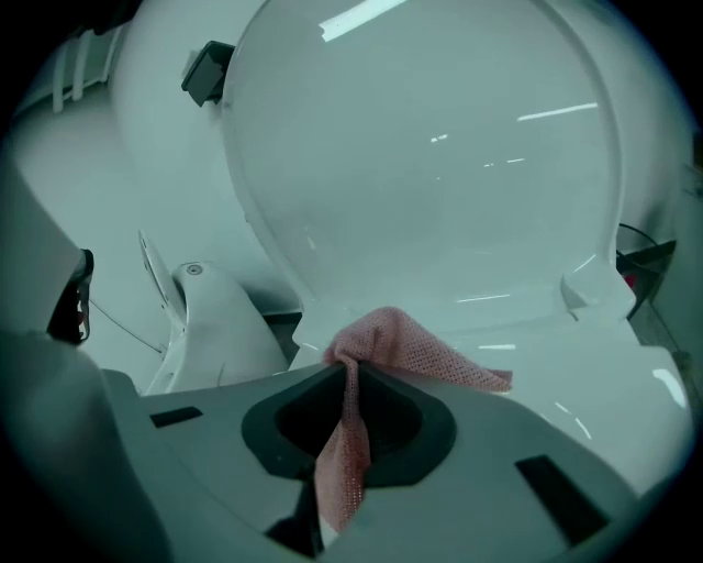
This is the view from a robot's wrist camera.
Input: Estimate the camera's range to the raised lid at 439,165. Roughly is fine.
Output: roughly 0.10 m
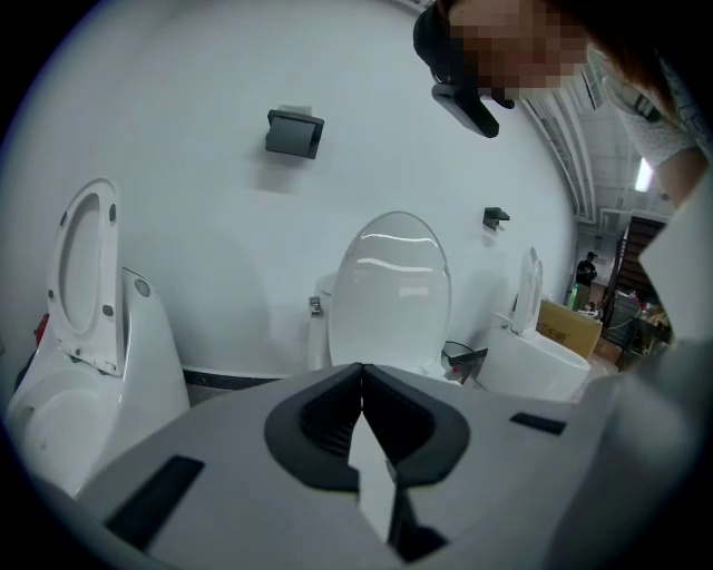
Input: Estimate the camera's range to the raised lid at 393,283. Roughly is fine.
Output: roughly 0.40 m
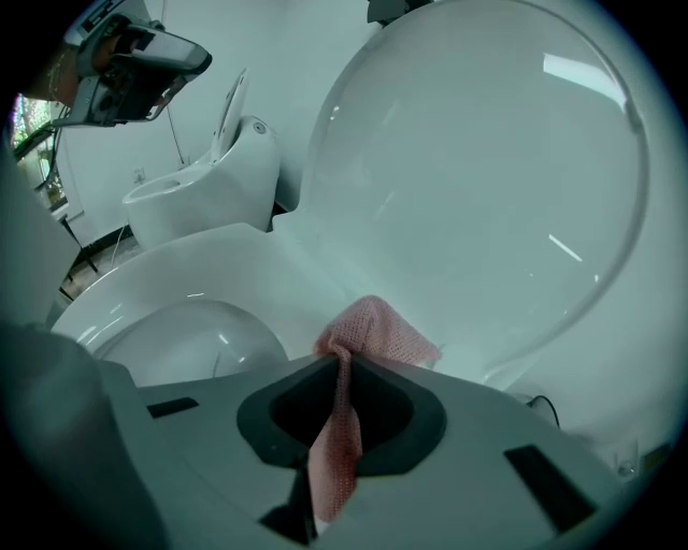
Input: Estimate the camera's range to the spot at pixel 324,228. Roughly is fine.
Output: roughly 0.23 m
